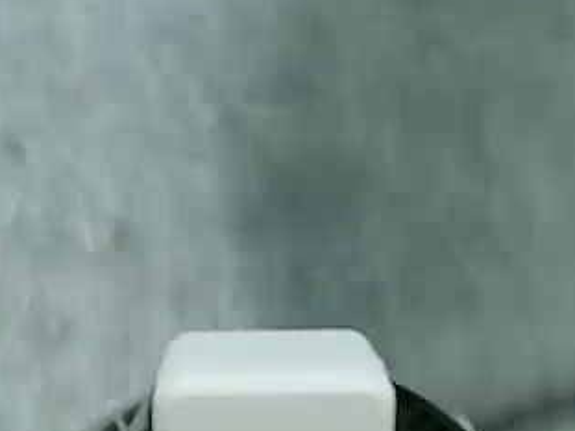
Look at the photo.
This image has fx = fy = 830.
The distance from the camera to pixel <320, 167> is 15.4 centimeters.
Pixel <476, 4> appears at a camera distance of 15.2 centimeters.
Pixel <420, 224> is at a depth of 15.8 centimeters.
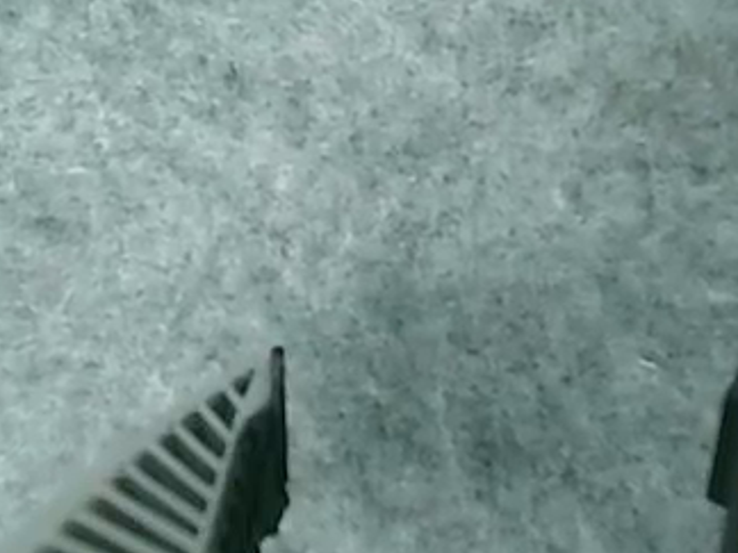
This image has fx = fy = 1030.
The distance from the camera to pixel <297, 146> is 15.3 centimeters.
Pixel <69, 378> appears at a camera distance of 15.1 centimeters.
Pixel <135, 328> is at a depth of 15.2 centimeters.
